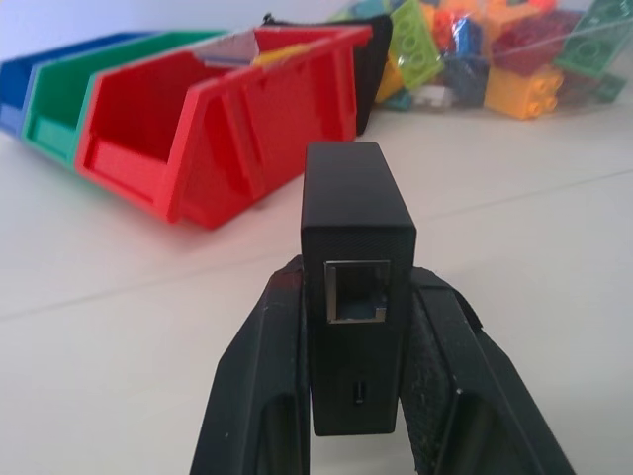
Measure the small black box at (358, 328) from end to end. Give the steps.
True size ≈ 7.1 cm
Edges: (358, 142), (358, 433)
Size in the image = 433 - 142 = 291 px
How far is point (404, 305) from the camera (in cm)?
7.3
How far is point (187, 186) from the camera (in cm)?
21.1
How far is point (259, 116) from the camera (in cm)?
23.6
